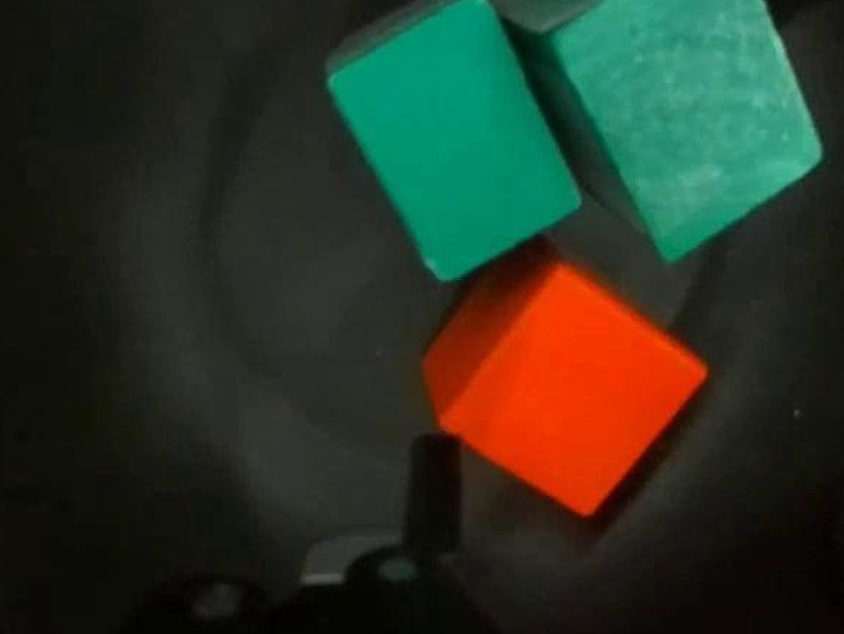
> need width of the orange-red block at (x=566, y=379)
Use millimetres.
41mm
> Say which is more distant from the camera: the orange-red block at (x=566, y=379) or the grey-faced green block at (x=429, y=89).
the orange-red block
